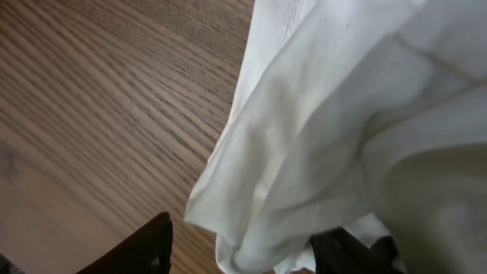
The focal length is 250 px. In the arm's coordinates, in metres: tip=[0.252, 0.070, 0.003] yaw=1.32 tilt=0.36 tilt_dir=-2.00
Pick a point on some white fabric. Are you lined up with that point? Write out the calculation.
White fabric: at (354, 138)
Going straight down, the gripper lands at: (250, 208)
Offset right in the image ≈ 0.034 m
Offset up in the image ≈ 0.036 m
Image right, in the arm's axes = (cos(yaw), sin(yaw)) = (cos(1.32), sin(1.32)) = (0.248, 0.969)
Image up, in the arm's axes = (-sin(yaw), cos(yaw)) = (-0.969, 0.248)
Move = offset right × image right + offset up × image up = 0.034 × (0.248, 0.969) + 0.036 × (-0.969, 0.248) = (-0.026, 0.042) m
New position = tip + move = (0.252, 0.070) + (-0.026, 0.042) = (0.226, 0.112) m
Length of the move = √((-0.026)² + 0.042²) = 0.049 m
Lined up (within 0.02 m)? 0.049 ≥ 0.02, so no
